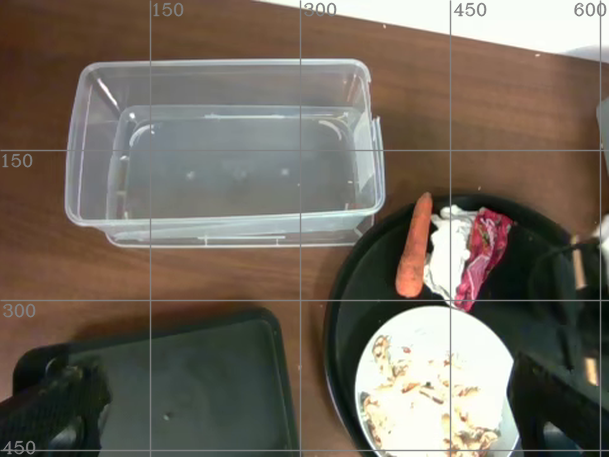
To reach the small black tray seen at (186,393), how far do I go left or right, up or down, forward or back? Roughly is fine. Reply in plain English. In the tool frame, the small black tray seen at (186,393) is offset from the fingertips by 14 cm to the left, 29 cm down and 25 cm forward.
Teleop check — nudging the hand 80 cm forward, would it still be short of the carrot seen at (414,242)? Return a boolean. False
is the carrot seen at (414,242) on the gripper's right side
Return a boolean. True
